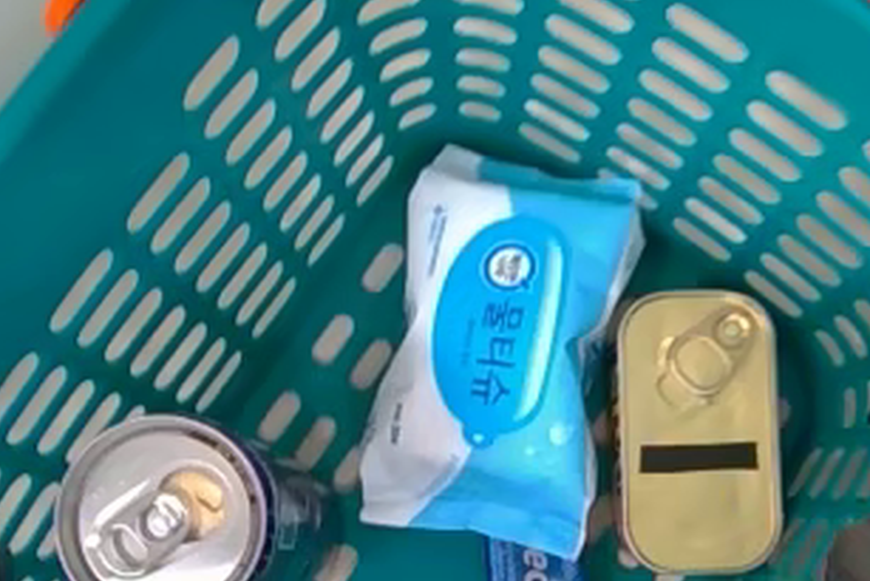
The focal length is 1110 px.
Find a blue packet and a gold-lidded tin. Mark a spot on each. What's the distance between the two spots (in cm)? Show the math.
Blue packet: at (522, 259), depth ≈ 39.0 cm
Gold-lidded tin: at (698, 347), depth ≈ 39.7 cm
Gap in the image plane ≈ 7.0 cm
Depth gap = 39.7 - 39.0 = 0.7 cm
Total distance = sqrt(gap in the image plane^2 + depth gap^2) = sqrt(7.0^2 + 0.7^2) = 7.0 cm
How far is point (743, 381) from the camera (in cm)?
39.7
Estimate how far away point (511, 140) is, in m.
0.426
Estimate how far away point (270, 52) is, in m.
0.308
